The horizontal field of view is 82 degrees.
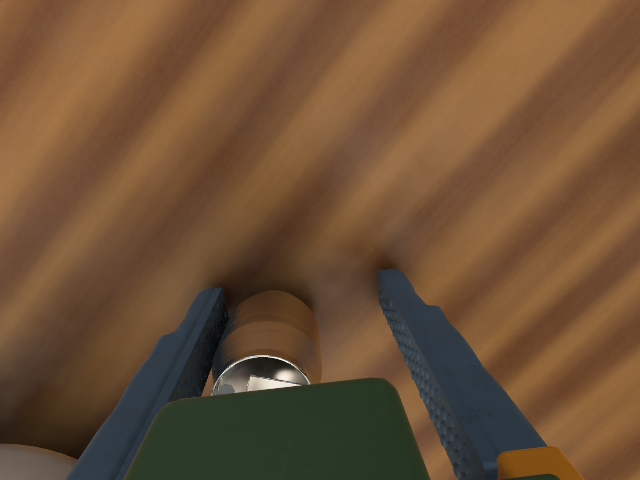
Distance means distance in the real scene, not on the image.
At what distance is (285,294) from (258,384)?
0.142 feet

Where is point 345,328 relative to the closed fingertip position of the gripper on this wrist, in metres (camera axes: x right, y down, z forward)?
(0.020, 0.017, 0.007)

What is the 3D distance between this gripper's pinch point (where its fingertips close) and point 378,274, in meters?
0.035

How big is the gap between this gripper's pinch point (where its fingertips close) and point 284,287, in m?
0.009

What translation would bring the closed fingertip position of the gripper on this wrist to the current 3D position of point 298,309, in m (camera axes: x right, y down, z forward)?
(-0.001, 0.003, -0.020)

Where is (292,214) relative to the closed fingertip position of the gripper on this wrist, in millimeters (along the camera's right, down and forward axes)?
(-4, -36, -7)

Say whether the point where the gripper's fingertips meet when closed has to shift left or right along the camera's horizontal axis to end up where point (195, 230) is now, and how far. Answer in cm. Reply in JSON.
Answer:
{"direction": "left", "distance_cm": 4.6}

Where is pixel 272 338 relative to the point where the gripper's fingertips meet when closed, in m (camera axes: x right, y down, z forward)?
(-0.008, 0.008, -0.044)

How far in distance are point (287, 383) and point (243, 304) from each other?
4.3 centimetres

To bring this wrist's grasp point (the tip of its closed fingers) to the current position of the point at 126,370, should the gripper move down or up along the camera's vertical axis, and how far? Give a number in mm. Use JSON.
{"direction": "down", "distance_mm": 37}

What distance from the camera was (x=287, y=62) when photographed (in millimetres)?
144

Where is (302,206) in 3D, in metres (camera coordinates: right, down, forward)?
(-0.008, -0.014, 0.159)

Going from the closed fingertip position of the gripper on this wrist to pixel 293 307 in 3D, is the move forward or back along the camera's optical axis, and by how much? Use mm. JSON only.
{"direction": "back", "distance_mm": 21}

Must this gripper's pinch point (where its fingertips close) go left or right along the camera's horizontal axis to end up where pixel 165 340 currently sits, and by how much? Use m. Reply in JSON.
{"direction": "left", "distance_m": 0.044}

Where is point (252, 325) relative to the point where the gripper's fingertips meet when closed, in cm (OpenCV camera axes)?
(-1.6, 0.5, -3.9)

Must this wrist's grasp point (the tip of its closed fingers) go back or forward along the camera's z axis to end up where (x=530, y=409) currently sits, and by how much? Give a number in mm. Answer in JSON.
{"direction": "forward", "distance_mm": 22}

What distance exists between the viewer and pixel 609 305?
176mm

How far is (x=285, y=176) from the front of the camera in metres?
0.155

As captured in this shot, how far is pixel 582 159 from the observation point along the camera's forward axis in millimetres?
158

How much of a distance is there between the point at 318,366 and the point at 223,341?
1.36 inches
